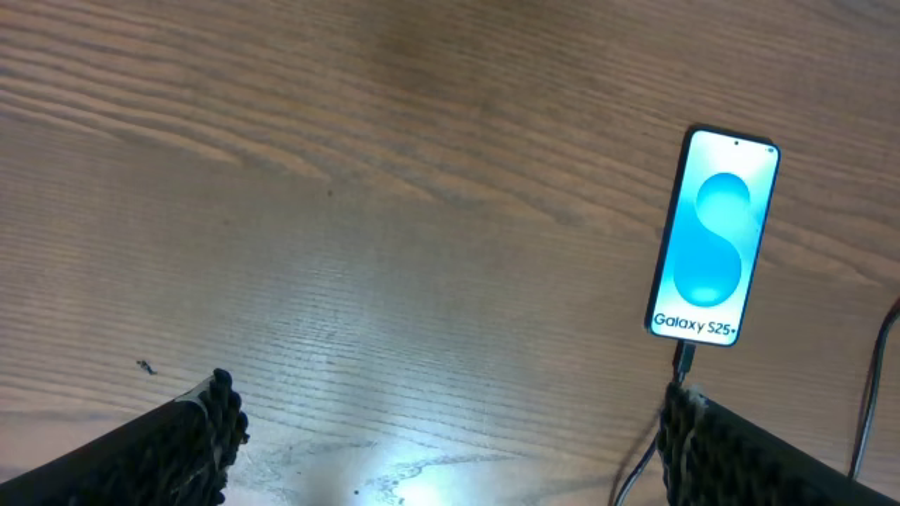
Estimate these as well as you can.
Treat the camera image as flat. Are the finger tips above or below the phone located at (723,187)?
Below.
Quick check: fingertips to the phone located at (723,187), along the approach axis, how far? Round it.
Approx. 25 cm.
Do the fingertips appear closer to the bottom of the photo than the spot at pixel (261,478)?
No.
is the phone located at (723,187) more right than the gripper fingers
Yes.
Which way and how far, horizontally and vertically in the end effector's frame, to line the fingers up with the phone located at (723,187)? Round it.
Right 20 cm, down 3 cm.
